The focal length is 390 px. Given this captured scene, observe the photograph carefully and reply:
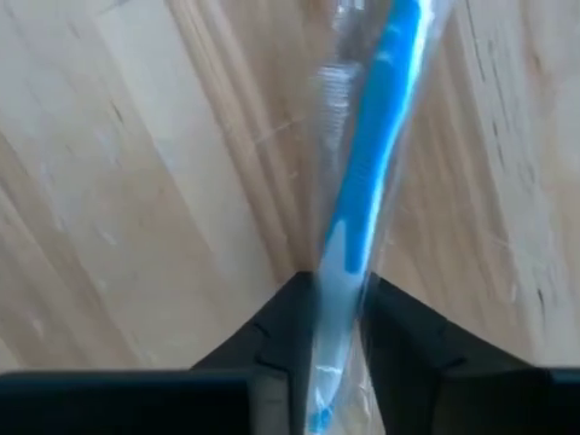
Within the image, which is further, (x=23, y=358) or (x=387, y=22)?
(x=23, y=358)

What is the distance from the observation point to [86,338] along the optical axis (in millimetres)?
110

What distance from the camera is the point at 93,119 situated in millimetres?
90

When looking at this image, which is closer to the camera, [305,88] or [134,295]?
[305,88]

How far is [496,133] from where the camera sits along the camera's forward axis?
0.09 m

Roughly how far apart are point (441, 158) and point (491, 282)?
36 mm

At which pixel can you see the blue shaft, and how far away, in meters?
(341,261), 0.091 meters

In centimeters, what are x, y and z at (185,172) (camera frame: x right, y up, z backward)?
(-2.5, 1.1, -9.3)

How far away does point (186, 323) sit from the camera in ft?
0.35

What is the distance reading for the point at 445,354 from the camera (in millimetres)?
60

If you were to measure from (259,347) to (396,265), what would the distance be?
4.8 centimetres

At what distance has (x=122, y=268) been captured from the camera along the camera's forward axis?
102 millimetres

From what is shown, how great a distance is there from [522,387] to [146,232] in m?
0.09

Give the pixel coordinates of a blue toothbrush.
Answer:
(375, 144)

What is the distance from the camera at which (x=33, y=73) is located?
0.09 metres

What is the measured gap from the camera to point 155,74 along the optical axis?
87 millimetres

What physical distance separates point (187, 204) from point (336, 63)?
0.05 m

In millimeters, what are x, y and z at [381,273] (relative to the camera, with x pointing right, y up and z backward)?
(24, -14, -100)
